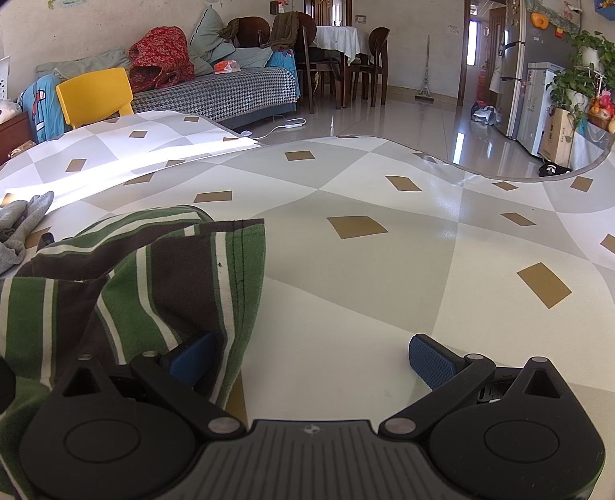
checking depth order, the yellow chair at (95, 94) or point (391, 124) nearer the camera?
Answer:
yellow chair at (95, 94)
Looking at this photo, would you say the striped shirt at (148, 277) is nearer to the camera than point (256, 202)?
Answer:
Yes.
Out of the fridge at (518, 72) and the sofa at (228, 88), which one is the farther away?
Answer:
fridge
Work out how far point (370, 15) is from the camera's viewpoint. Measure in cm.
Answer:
336.1
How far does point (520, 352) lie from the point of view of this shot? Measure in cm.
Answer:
13.9
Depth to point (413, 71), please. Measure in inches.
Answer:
145.0
